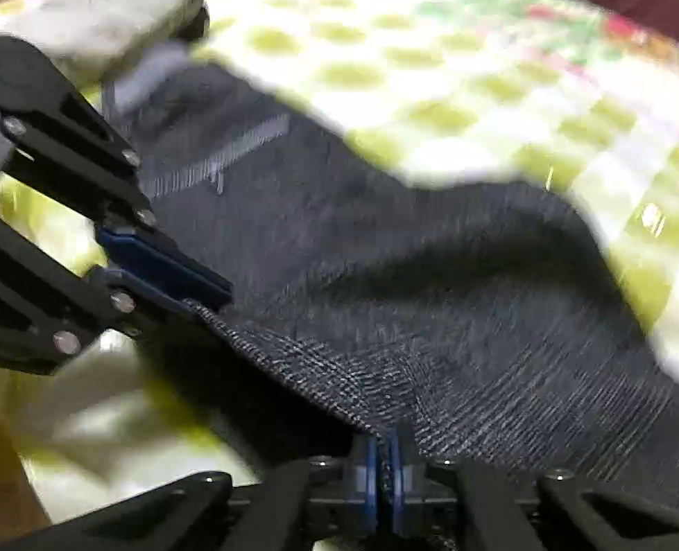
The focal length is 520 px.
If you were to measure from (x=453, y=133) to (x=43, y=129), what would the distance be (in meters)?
0.34

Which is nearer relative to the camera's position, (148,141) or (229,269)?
(229,269)

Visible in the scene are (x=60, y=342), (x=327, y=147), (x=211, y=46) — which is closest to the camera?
(x=60, y=342)

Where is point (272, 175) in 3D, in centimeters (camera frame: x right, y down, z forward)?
(-4.0, -5.9, 30.2)

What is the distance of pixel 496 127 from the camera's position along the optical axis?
44.6cm

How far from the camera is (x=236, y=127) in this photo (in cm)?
33.1

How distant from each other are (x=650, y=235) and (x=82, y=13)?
1.882 feet

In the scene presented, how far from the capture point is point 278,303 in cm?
23.4

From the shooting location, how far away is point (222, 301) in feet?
0.67

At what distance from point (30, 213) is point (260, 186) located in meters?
0.15

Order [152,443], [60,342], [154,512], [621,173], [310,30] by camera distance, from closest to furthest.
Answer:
[154,512] < [60,342] < [152,443] < [621,173] < [310,30]

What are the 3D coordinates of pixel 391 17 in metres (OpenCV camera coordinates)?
(0.069, -0.378, 0.686)

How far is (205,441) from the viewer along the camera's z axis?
7.89 inches

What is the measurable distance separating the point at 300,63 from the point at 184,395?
40.3cm

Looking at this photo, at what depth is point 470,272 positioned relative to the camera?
0.827 feet

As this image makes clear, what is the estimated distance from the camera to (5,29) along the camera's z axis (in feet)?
1.39

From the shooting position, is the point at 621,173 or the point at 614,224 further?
the point at 621,173

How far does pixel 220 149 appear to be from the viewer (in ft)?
1.05

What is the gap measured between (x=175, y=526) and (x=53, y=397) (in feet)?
0.58

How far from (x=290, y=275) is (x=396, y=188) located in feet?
0.29

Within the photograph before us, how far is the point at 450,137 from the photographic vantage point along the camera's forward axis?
16.48 inches

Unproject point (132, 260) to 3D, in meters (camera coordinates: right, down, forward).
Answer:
(-0.075, -0.006, 0.176)

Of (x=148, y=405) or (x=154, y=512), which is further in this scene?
(x=148, y=405)
